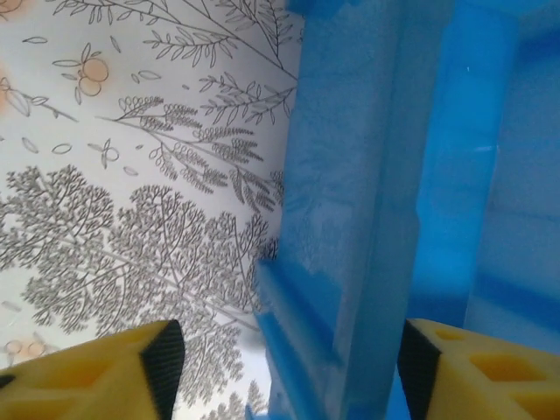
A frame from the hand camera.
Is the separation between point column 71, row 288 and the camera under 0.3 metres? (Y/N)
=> Y.
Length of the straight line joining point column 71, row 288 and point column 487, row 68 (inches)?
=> About 9.8 inches, straight-line.
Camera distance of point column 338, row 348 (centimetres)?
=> The depth is 7.4 centimetres.
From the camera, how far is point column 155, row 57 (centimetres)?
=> It's 15.4 centimetres away.
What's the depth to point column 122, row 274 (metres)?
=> Estimated at 0.163 metres.
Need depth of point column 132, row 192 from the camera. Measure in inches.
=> 6.3 inches, roughly.
